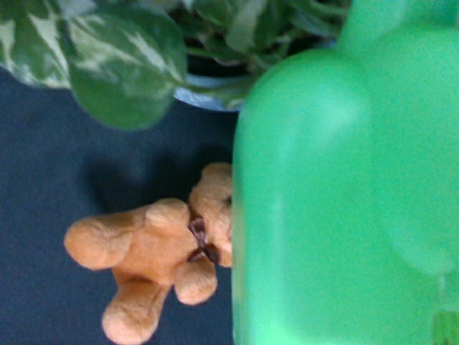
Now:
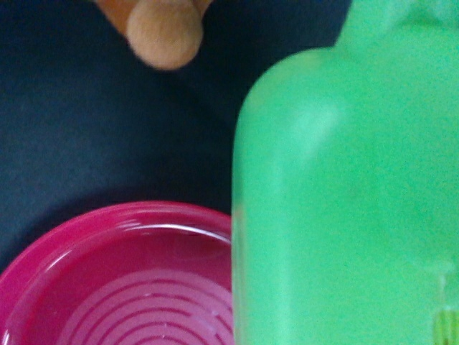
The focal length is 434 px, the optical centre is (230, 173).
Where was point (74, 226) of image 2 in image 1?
out of view
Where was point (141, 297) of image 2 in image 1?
out of view
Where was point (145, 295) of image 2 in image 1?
out of view
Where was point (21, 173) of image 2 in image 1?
[2, 319]
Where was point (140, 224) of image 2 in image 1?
out of view
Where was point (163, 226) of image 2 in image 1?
out of view
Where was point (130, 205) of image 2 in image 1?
out of view
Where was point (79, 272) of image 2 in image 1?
out of view
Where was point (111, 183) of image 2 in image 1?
out of view
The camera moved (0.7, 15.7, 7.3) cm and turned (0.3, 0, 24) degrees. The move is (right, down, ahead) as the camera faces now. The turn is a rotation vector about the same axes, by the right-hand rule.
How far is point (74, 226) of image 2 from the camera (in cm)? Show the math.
In image 1: out of view, so can't triangulate
Estimated depth ≈ 20.9 cm
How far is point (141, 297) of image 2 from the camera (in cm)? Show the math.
In image 1: out of view, so can't triangulate
Estimated depth ≈ 22.5 cm
